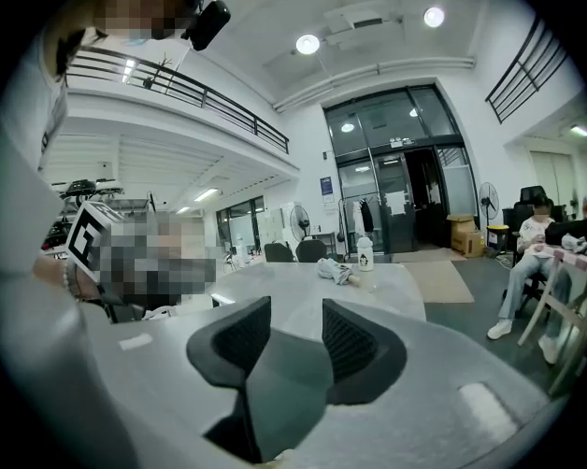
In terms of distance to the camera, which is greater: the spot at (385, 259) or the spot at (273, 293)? spot at (385, 259)
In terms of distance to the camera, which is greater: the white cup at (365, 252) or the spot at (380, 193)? spot at (380, 193)
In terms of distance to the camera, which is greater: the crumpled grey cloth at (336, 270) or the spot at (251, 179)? spot at (251, 179)
